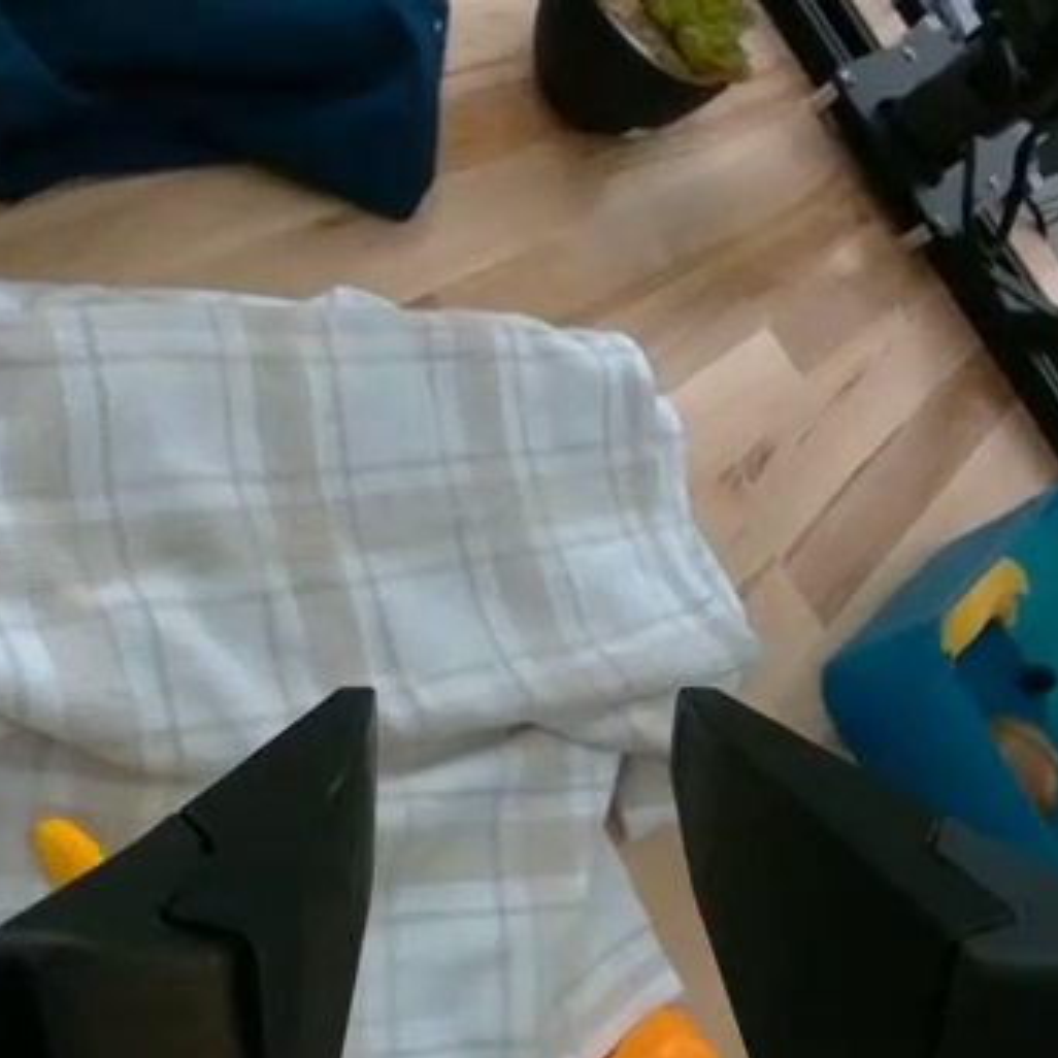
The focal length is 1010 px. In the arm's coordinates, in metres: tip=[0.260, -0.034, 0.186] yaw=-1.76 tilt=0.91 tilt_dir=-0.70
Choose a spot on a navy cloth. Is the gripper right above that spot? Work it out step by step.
Navy cloth: at (51, 91)
Going straight down, the gripper lands at: (93, 891)
Gap right in the image ≈ -0.053 m
Gap up in the image ≈ 0.224 m
Image right, in the arm's axes = (cos(yaw), sin(yaw)) = (cos(-1.76), sin(-1.76)) = (-0.188, -0.982)
Image up, in the arm's axes = (-sin(yaw), cos(yaw)) = (0.982, -0.188)
Move = gap right · image right + gap up · image up = -0.053 · (-0.188, -0.982) + 0.224 · (0.982, -0.188) = (0.230, 0.010) m
Goal = tip + move = (0.260, -0.034) + (0.230, 0.010) = (0.490, -0.024) m
Distance to move = √(0.230² + 0.010²) = 0.230 m
Lined up (within 0.02 m)? 0.230 ≥ 0.02, so no
